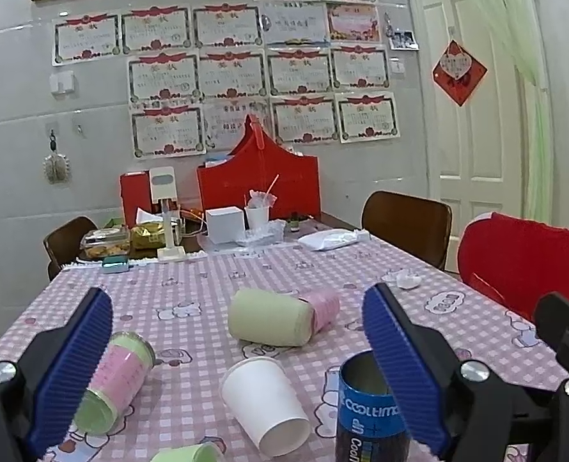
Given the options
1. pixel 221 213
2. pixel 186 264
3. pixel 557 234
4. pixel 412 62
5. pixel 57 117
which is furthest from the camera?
pixel 412 62

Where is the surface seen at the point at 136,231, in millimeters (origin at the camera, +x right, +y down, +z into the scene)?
(-415, 5, 1061)

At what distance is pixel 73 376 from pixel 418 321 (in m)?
0.568

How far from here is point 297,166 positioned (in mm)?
1340

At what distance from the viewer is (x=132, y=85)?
133.6 centimetres

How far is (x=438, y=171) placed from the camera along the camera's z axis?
1734 mm

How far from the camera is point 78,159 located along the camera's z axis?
134.3 cm

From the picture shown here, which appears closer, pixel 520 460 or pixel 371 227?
pixel 520 460

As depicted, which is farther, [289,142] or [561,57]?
[561,57]

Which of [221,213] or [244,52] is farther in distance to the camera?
[244,52]

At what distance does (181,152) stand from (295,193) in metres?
0.465

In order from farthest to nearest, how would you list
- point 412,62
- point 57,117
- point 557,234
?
point 412,62 > point 57,117 > point 557,234

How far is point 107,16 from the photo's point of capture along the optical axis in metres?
1.248

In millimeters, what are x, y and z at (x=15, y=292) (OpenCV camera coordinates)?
(-1126, 297, 1382)

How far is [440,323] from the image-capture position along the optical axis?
559 mm

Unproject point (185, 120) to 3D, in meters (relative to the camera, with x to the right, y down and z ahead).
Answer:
(-0.372, -0.415, 1.414)

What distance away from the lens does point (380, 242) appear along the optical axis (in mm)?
991

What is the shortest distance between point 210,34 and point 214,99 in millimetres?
260

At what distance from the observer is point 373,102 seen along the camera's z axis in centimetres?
158.2

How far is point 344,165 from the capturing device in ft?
5.260

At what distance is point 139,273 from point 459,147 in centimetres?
220.8

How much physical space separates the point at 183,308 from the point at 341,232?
50.1 cm

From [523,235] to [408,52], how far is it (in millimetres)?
1159
